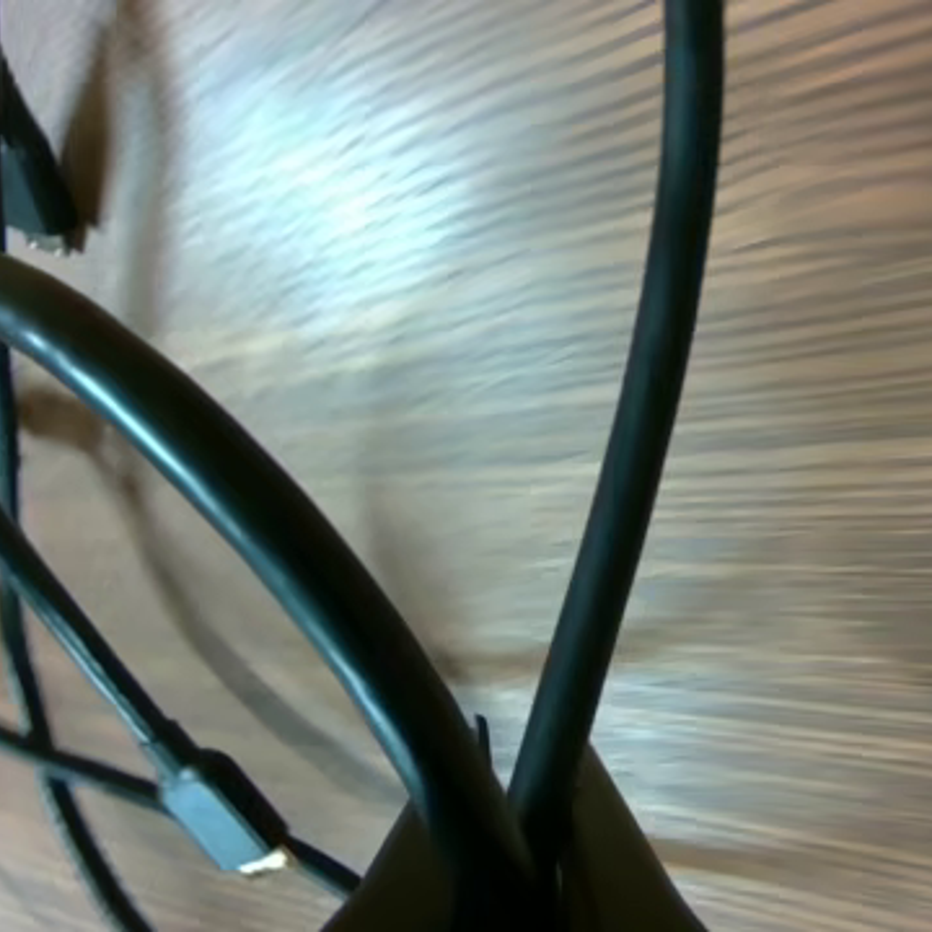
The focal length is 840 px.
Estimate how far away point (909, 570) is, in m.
0.116
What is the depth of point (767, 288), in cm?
11.4
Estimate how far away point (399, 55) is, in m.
0.129
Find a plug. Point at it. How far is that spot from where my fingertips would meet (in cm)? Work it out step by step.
Where the fingertips would meet: pixel (520, 771), depth: about 9.5 cm
Plug: pixel (223, 811), depth: about 17.3 cm
Ahead = object depth - fingertip depth = 17.3 - 9.5 = 7.8 cm
Right of the fingertips: about -6.2 cm
Down from the fingertips: about 3.7 cm
Straight-line distance = sqrt(ahead^2 + right^2 + down^2) = sqrt(7.8^2 + (-6.2)^2 + 3.7^2) = 10.6 cm
